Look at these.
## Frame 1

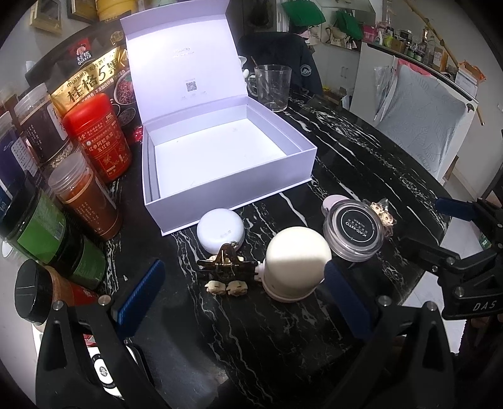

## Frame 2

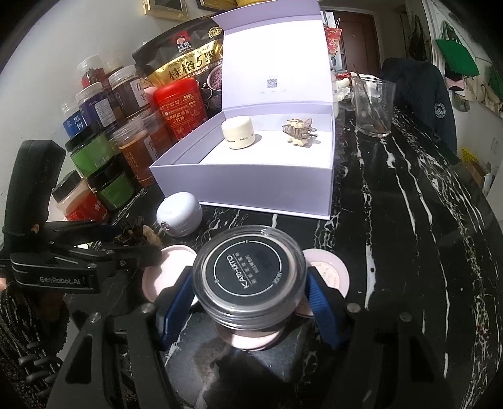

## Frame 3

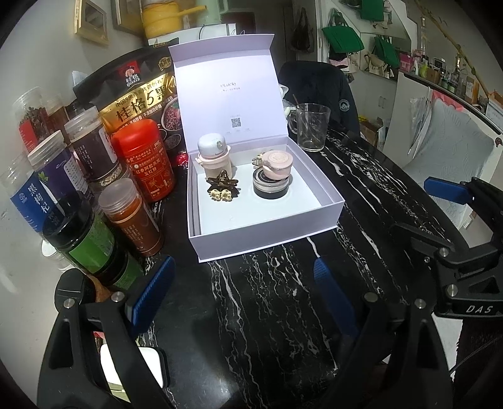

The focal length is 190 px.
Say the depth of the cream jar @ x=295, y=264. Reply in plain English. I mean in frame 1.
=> 13.3 cm, roughly.
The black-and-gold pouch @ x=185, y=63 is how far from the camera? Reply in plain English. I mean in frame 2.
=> Depth: 32.9 cm.
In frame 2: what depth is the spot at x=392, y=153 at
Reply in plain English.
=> Depth: 24.1 cm.
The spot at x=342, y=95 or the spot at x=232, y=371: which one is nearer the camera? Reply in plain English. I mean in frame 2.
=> The nearer one is the spot at x=232, y=371.
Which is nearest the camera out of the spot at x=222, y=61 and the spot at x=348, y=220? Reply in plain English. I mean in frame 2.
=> The spot at x=348, y=220 sits closer.
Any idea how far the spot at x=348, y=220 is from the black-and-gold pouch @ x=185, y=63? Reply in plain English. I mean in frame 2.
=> About 47.0 cm.
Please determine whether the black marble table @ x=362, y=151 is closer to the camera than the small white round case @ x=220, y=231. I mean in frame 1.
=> No
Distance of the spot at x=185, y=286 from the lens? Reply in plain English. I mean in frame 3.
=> Maybe 24.1 cm.
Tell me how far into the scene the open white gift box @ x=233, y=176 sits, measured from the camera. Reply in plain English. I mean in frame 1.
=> That's 20.9 cm.
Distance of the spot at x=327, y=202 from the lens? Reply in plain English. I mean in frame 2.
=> Its depth is about 16.8 cm.
